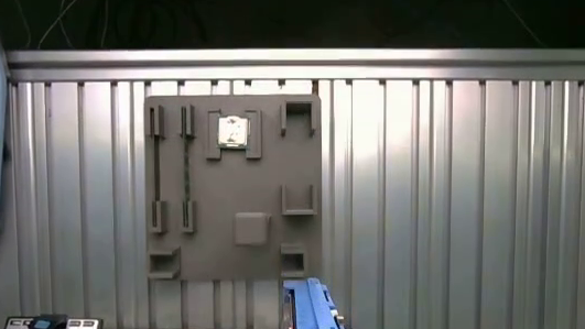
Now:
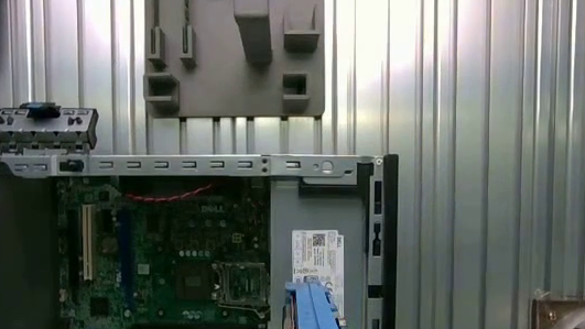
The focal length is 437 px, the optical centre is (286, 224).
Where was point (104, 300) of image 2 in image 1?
out of view
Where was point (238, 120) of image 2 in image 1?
[237, 282]
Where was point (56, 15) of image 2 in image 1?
[59, 180]
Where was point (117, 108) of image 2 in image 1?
[119, 269]
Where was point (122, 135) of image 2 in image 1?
[125, 296]
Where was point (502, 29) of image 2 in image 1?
[495, 193]
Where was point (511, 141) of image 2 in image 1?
[502, 301]
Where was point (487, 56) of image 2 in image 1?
[480, 220]
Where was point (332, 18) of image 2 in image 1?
[329, 183]
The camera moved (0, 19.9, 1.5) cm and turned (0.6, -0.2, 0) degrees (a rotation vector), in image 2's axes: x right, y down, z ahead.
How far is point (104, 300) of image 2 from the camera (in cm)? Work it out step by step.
Match in image 1: out of view, so can't triangulate
Estimated depth ≈ 50.4 cm
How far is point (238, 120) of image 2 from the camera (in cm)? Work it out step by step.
Match in image 1: (237, 282)
Lens distortion: small
With the camera's turn undone = (237, 282) rotated by (-0.6, 0.2, 0) degrees = (238, 287)
Disparity in y = 287 - 120 = 167 px
Pixels from centre = 287 - 224 = 63 px
Depth = (focal length × move down - pixels from centre × move ahead) / disparity = (437 × 19.9 - 63 × 1.5) / 167 = (8696.3 - 94.5) / 167 = 8601.8 / 167 = 51.5 cm
